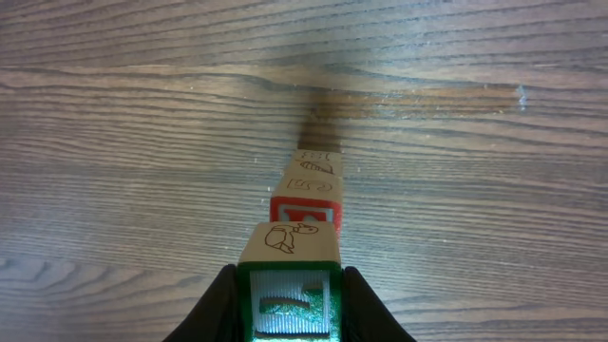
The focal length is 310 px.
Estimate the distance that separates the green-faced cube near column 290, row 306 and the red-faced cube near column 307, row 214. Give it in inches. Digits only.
1.8
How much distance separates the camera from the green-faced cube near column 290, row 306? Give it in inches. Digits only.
3.4
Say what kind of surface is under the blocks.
The blocks are above a brown wood-grained surface.
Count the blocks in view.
Two blocks.
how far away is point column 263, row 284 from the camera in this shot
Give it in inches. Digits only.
3.4
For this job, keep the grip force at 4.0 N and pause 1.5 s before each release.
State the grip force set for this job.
4.0 N
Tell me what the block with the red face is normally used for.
It is normally used as a toy for children to stack and learn with.
